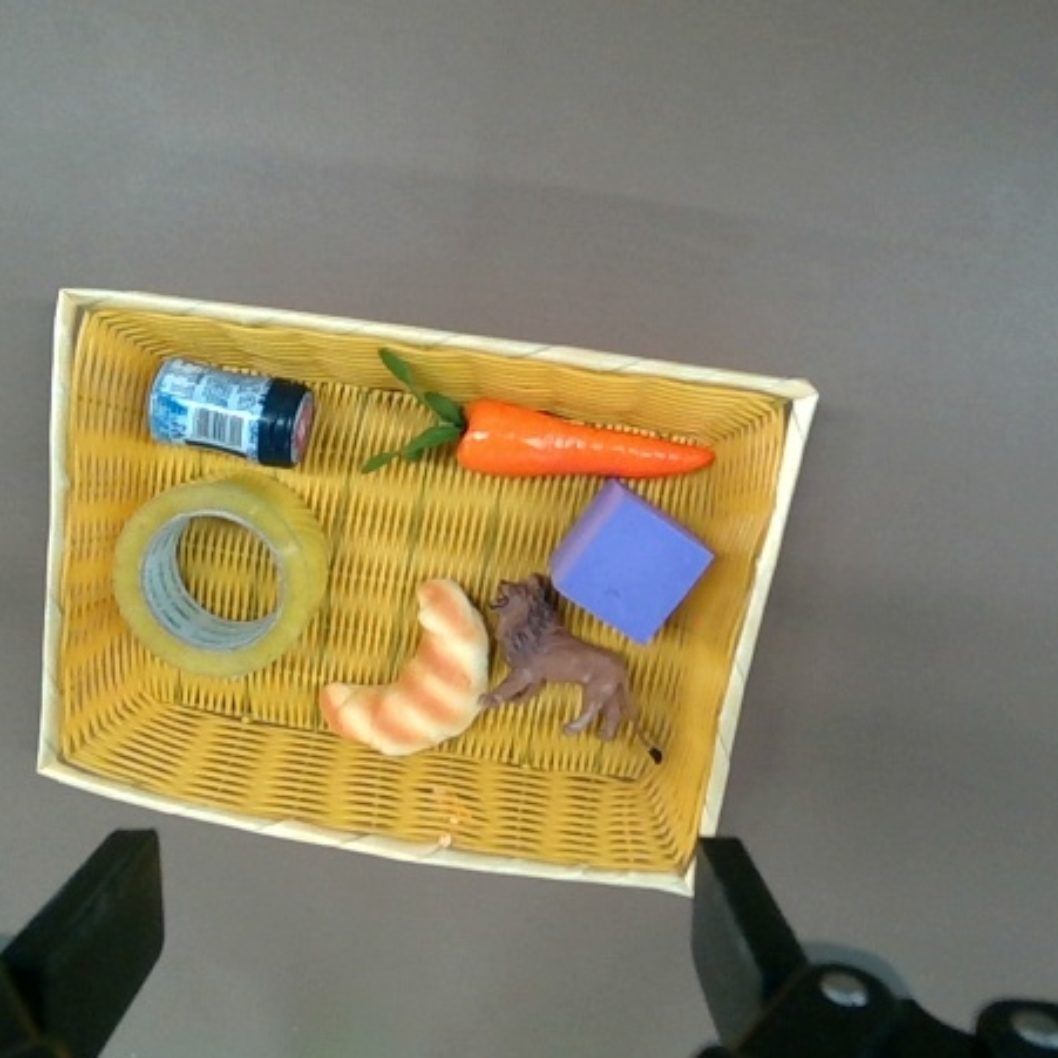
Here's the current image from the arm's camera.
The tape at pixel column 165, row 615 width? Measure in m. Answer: About 0.114 metres, judging by the image.
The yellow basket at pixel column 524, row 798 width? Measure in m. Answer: About 0.382 metres, judging by the image.
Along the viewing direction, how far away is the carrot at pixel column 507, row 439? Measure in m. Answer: About 0.491 metres.
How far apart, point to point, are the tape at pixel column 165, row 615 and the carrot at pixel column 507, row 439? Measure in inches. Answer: My estimate is 8.7 inches.
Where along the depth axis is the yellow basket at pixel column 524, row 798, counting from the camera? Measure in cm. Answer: Around 54.7 centimetres.
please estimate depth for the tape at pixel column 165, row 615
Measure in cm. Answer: Approximately 52.2 centimetres.
